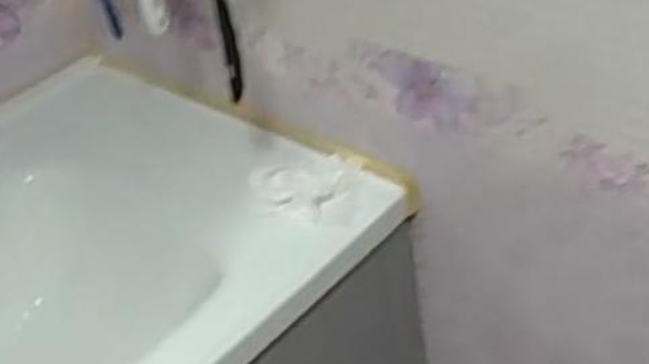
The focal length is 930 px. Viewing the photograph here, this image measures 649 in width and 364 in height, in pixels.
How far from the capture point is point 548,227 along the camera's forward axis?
30.20 inches

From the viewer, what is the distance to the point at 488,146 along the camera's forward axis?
2.477 feet

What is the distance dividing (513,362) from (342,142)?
27.1 centimetres

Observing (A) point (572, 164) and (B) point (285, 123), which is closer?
(A) point (572, 164)

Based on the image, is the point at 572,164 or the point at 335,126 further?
the point at 335,126

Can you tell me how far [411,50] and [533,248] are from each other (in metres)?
0.203

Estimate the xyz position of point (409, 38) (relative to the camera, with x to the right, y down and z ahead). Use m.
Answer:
(0.070, -0.117, 0.751)

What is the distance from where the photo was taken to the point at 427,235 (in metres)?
0.870

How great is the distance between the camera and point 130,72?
41.42 inches

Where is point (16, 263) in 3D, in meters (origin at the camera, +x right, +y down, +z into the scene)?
(-0.300, 0.080, 0.938)

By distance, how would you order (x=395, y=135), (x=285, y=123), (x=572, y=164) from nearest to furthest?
1. (x=572, y=164)
2. (x=395, y=135)
3. (x=285, y=123)

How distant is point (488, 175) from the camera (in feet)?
2.546

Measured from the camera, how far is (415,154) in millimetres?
823

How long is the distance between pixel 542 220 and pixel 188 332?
30.7 cm

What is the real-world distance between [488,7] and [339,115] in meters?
0.224

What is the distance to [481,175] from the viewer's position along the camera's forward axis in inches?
30.84

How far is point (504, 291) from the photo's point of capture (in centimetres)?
84.9

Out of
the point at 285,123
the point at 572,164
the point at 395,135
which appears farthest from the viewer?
the point at 285,123

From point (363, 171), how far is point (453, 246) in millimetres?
109

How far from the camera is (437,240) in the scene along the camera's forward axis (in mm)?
867

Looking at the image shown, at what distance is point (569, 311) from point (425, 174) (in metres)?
0.177

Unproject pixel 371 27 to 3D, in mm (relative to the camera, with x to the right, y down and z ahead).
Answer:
(41, -129, 775)
